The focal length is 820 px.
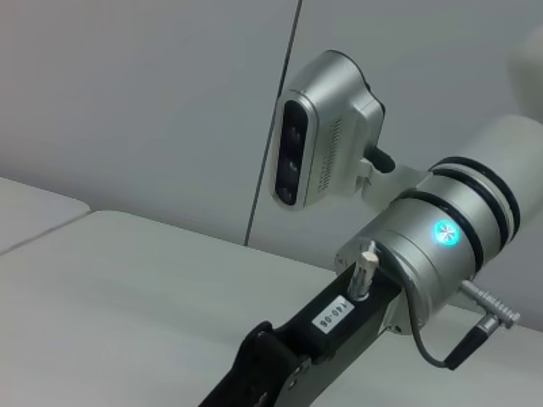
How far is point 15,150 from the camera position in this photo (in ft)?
3.037

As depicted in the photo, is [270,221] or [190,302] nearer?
[190,302]

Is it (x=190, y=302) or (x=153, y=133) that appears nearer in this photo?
(x=190, y=302)

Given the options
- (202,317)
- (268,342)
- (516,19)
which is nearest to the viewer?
(268,342)

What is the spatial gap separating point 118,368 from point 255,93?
394 mm

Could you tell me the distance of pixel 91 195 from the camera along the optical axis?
922 mm

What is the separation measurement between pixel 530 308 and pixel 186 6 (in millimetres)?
471

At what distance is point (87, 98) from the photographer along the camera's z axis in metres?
0.896

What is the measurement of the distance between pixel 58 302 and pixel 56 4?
1.253 feet

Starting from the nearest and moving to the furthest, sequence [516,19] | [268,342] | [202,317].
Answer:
[268,342] < [202,317] < [516,19]

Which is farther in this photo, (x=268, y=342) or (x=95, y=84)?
(x=95, y=84)

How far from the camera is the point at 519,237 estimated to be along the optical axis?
85.1cm

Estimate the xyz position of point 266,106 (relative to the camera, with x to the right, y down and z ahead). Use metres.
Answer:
(-0.006, -0.102, 0.863)

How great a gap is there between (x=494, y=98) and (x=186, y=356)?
42.1cm

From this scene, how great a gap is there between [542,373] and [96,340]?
1.263 feet

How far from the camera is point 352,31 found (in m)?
0.831

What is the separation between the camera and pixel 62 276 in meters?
0.687

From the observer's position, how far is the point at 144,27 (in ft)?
2.842

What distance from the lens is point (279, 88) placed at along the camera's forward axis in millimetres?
857

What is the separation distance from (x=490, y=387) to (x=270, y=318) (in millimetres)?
186

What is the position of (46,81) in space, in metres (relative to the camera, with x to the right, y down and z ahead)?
(-0.245, -0.133, 0.900)

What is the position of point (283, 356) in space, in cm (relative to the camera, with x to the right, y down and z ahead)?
(0.6, 7.0, 37.6)

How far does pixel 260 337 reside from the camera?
38.2cm
